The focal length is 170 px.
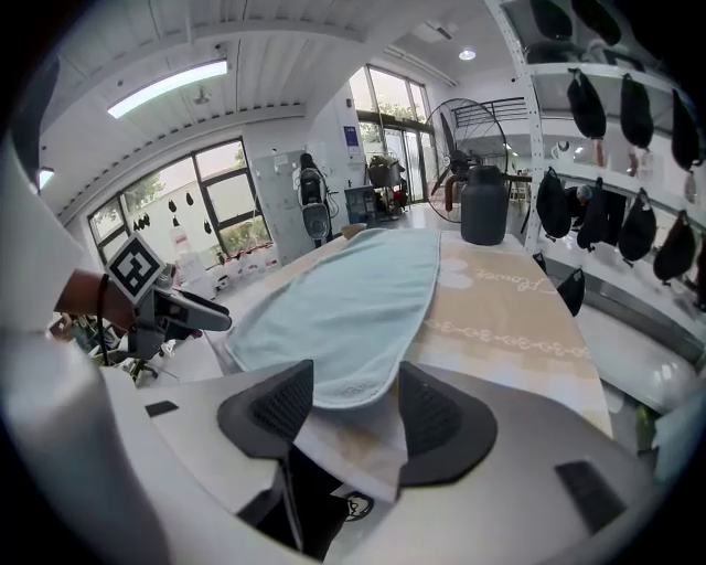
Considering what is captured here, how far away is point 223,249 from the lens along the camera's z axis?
2.73 m

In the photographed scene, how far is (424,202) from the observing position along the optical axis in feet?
17.22

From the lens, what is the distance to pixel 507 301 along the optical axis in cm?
20.9

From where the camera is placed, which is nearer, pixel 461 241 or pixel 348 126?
pixel 461 241

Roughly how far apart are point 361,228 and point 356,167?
3.63 meters

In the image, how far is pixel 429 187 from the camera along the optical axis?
5206mm

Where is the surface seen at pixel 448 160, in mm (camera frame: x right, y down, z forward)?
(571, -734, 816)

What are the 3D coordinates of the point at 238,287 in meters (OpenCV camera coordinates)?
(-1.986, 0.132, 2.492)

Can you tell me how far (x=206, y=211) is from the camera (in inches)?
92.73

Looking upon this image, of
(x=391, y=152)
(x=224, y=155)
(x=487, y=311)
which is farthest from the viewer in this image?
(x=391, y=152)

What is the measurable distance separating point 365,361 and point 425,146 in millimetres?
6940

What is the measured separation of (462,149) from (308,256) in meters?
1.13

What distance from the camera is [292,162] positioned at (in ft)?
7.70

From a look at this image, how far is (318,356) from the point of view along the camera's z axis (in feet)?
0.60

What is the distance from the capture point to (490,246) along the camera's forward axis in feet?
1.29

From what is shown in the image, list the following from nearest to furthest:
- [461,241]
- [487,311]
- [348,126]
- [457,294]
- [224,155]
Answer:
[487,311], [457,294], [461,241], [224,155], [348,126]

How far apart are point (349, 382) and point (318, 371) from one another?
0.04m

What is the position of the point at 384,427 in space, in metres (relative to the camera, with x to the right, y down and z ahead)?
(0.025, 0.130, 0.117)

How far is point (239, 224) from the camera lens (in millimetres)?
2776

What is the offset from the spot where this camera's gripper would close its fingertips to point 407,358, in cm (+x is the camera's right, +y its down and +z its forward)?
(6.6, 3.6, 6.7)

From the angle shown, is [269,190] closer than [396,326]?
No

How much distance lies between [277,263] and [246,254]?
0.61 metres

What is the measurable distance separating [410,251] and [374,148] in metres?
4.75

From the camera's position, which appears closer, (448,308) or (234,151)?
(448,308)

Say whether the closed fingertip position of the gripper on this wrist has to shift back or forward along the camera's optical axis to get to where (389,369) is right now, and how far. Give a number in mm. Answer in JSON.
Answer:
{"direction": "forward", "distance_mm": 39}

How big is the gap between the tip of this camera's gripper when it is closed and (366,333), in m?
0.10

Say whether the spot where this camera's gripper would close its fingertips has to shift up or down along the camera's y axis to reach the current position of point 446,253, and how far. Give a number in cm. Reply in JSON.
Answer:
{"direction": "up", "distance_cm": 12.3}
